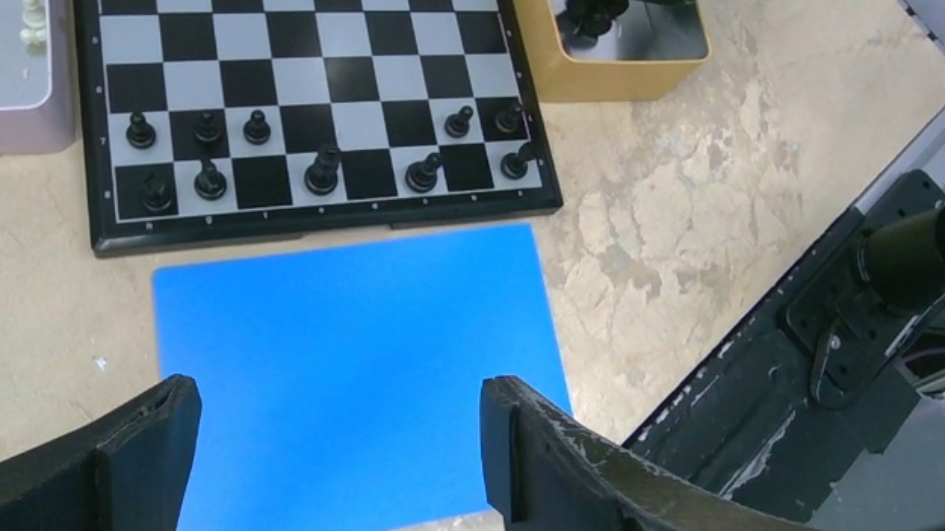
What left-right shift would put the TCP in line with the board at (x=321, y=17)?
1.2 in left.
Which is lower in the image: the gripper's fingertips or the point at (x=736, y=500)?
The point at (x=736, y=500).
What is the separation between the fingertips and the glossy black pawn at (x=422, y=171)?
10.2 in.
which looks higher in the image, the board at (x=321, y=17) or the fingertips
The board at (x=321, y=17).
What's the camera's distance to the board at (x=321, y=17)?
16.0 in.
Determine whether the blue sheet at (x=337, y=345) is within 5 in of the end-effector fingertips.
No.
